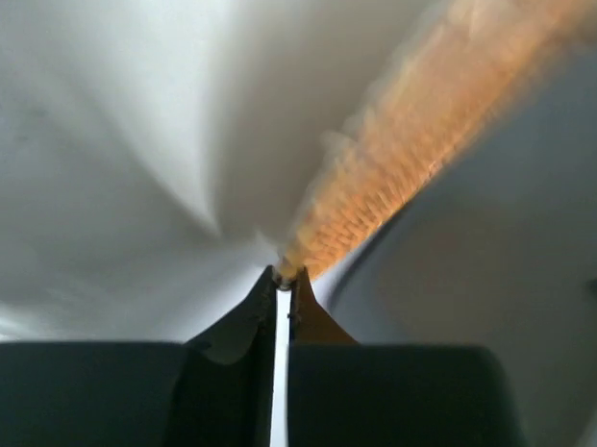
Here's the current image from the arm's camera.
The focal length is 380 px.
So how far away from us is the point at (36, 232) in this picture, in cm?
About 8.7 cm.
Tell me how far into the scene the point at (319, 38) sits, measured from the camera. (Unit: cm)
About 12.7 cm.
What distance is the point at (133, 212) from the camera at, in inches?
About 4.1 in.
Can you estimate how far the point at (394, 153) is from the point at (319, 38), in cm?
About 5.2 cm.
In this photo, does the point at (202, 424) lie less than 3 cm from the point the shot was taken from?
Nope.
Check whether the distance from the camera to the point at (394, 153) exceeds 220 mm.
Nope.
